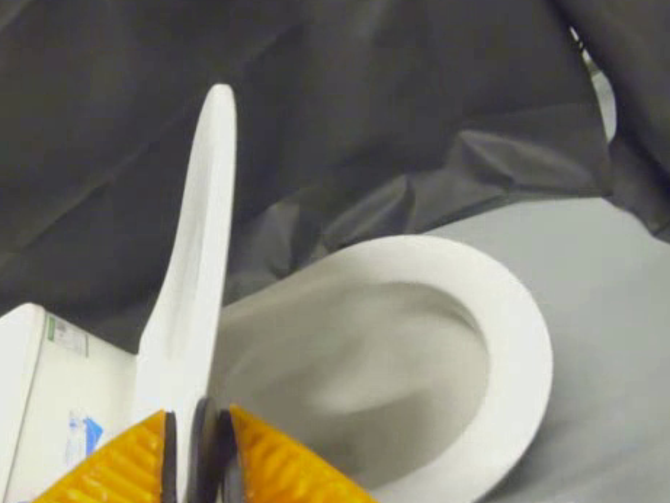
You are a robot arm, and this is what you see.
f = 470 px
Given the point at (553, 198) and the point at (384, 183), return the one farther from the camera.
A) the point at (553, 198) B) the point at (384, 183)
B)
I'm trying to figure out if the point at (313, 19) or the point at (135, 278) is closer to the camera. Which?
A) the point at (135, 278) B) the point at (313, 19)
B)
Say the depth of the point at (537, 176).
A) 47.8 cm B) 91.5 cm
B)
